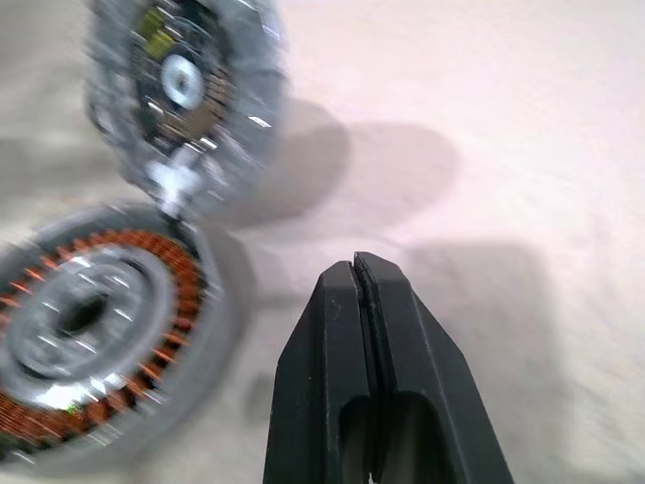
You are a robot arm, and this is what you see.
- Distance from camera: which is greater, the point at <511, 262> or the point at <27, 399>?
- the point at <511, 262>
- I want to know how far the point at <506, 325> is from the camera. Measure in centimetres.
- 12.5 centimetres
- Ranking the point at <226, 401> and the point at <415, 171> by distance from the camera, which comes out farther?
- the point at <415, 171>
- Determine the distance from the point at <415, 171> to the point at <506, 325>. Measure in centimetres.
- 7.6 centimetres
